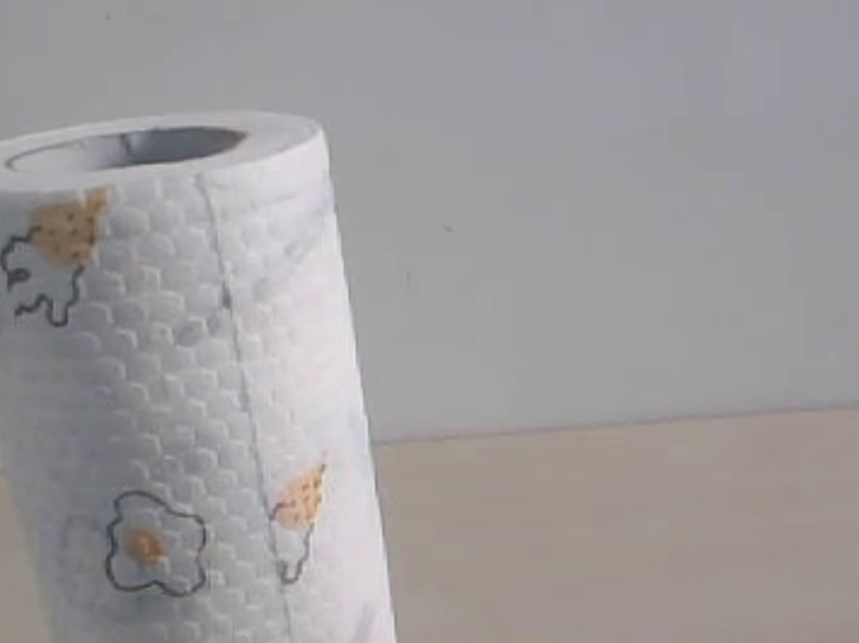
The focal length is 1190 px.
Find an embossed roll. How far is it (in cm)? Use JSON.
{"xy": [148, 276], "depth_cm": 22.2}
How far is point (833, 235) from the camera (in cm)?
65.6
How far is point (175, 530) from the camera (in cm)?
24.5
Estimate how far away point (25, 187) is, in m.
0.218
